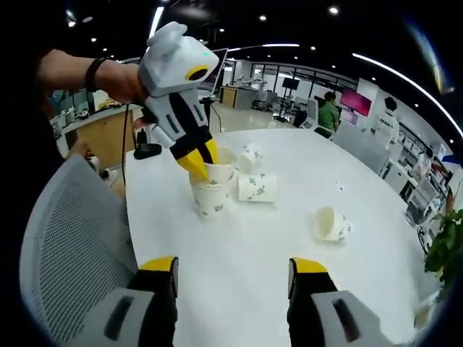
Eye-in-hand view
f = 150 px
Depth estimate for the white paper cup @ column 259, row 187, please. Depth: 299 mm.
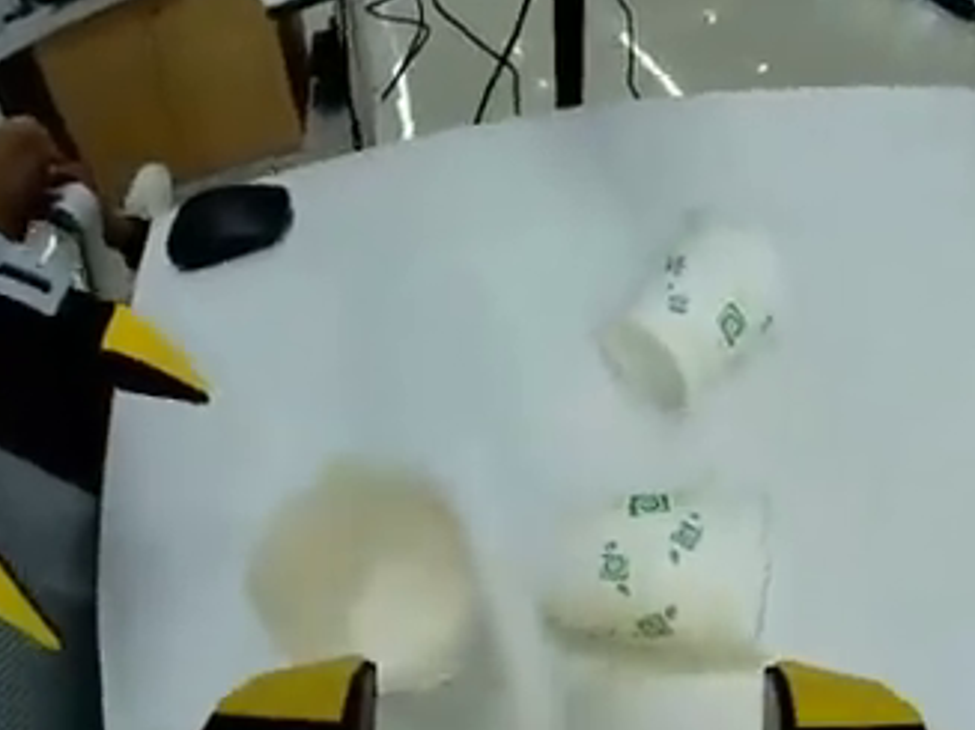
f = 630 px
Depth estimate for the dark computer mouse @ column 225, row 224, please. Depth: 384 mm.
